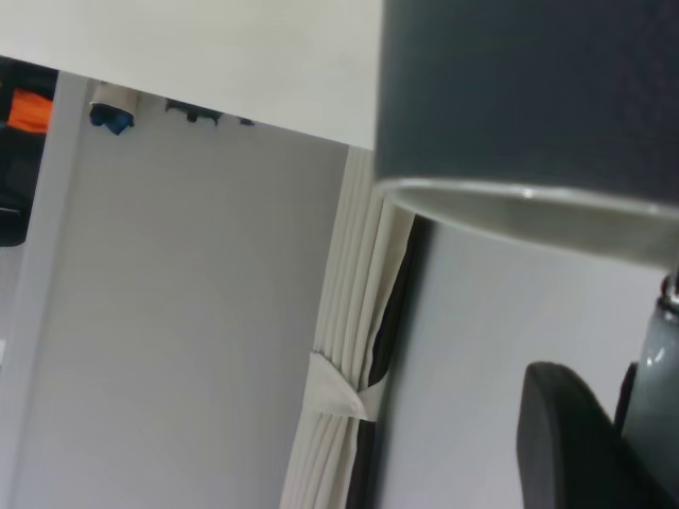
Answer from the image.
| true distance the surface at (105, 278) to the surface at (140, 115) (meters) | 0.36 |
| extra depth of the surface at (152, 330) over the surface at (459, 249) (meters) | 0.41 |
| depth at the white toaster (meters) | White toaster not visible |
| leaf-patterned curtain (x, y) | No leaf-patterned curtain in view |
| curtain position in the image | (346, 392) |
